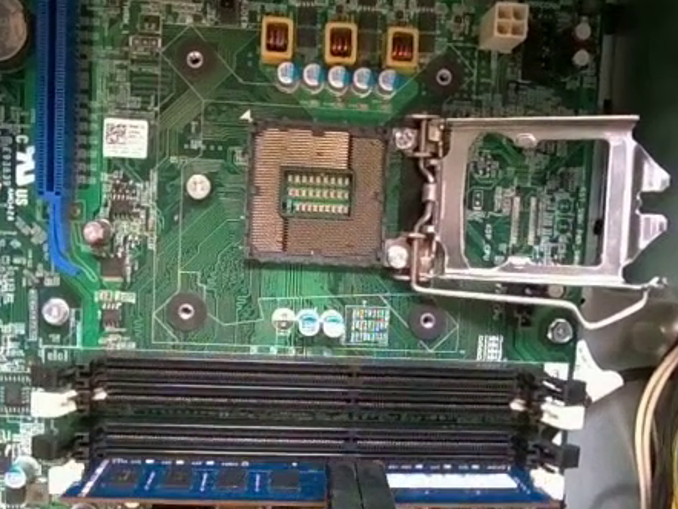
- The ram @ (206, 482): more than 30 cm from the lens or not?
= No.
- The spot at pixel (45, 351): more than 10 cm from the lens or not?
= Yes.
- The spot at pixel (154, 362): more than 8.4 cm from the lens or not?
= Yes.
